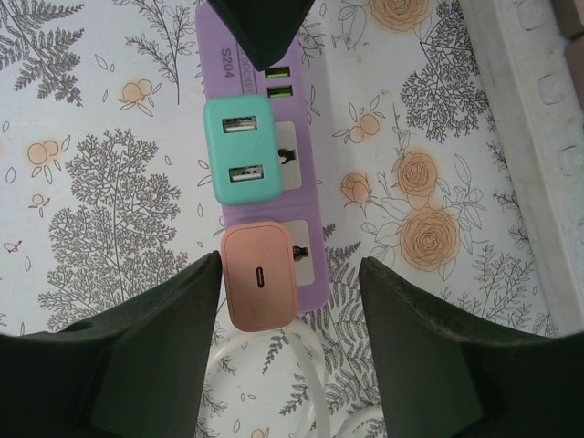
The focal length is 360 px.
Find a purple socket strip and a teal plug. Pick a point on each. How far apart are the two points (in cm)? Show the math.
Purple socket strip: at (230, 75), depth ~ 17.4 cm
Teal plug: at (240, 128), depth ~ 13.2 cm
Offset in the image plane ~ 3.8 cm
Depth offset = 17.4 - 13.2 = 4.2 cm
Straight-line distance = sqrt(offset in the image plane**2 + depth offset**2) = sqrt(3.8**2 + 4.2**2) = 5.7 cm
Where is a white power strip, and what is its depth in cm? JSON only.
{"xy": [517, 43], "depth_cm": 19.4}
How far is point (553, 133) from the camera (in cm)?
19.9
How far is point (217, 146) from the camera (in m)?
0.13
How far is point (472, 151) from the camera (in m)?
0.23
